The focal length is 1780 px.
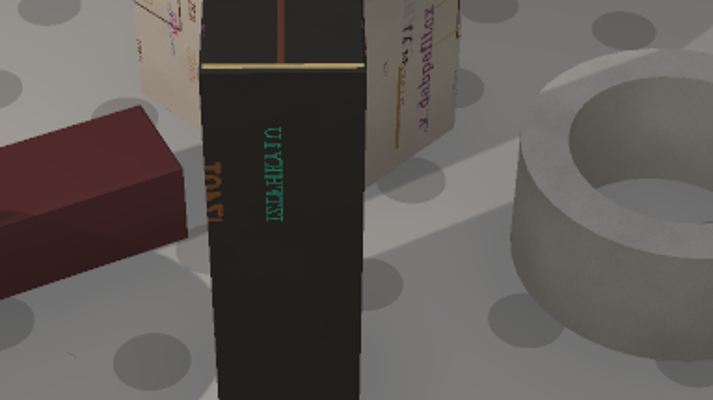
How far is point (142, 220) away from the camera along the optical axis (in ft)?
2.035

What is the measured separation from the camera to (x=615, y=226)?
575mm

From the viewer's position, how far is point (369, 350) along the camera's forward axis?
0.599 metres

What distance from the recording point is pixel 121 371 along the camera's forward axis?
590 mm

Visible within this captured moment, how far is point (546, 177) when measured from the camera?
1.943 feet

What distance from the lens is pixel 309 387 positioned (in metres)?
0.502
